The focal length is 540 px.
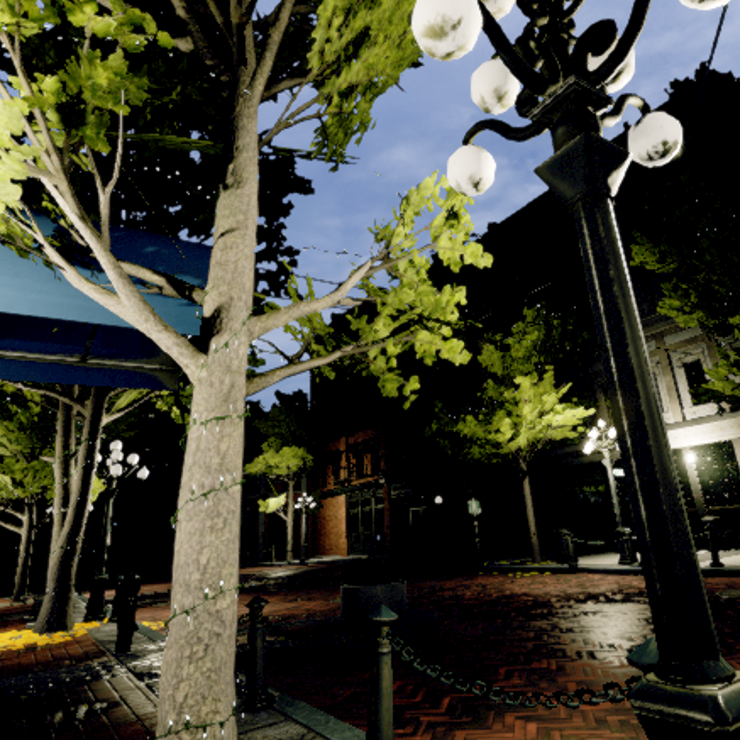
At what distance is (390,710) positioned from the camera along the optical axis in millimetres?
3406

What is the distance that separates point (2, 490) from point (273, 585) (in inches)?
370

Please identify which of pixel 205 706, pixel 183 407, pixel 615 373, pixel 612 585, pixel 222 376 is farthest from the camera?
pixel 183 407

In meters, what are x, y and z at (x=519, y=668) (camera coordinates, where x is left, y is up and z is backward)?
(-1.60, -3.09, -5.91)

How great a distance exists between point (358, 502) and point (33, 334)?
29.0 meters

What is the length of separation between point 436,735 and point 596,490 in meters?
17.0

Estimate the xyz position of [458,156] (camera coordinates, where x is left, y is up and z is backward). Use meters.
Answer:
(-0.44, 1.05, -2.51)

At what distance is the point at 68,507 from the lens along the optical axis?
39.8 feet

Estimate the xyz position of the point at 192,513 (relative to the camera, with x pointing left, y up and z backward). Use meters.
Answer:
(0.92, -0.74, -3.09)

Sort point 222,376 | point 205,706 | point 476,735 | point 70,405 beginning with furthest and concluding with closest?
point 70,405
point 476,735
point 222,376
point 205,706

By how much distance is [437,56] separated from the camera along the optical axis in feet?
5.88

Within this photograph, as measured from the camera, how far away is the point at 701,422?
1549 cm

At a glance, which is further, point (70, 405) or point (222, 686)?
point (70, 405)

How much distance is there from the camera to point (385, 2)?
409cm

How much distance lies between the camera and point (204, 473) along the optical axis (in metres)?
3.15

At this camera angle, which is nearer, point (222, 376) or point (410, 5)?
point (222, 376)

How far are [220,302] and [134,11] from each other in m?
1.60

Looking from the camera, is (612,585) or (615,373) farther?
(612,585)

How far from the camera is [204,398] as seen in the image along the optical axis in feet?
10.8

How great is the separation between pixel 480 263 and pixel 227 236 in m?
2.36

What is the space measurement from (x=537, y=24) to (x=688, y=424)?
54.9ft

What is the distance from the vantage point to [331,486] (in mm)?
37063

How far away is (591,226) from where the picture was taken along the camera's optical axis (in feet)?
6.05
